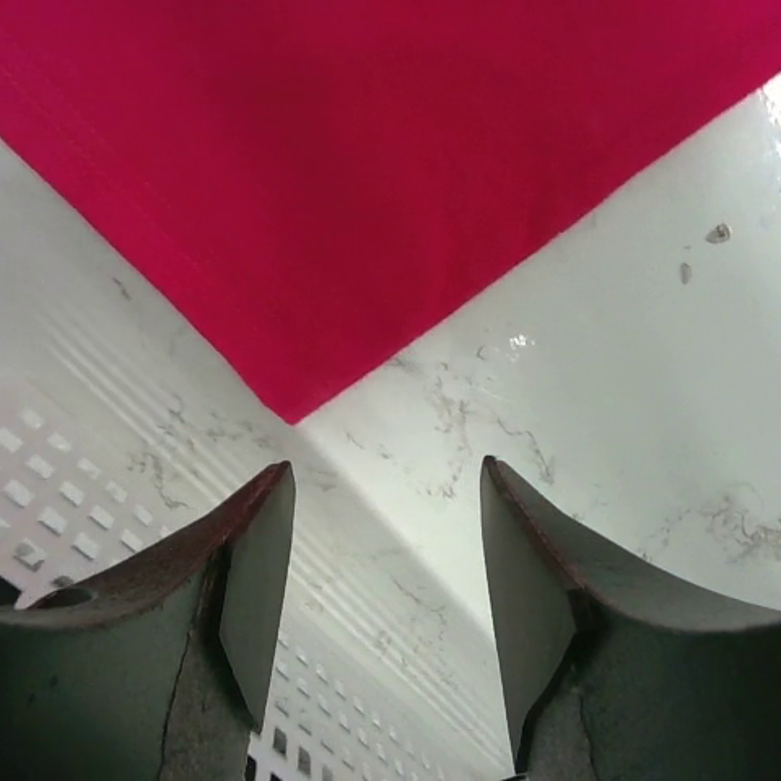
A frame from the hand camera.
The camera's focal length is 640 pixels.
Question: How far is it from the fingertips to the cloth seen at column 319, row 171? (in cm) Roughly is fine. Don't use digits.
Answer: Seven centimetres

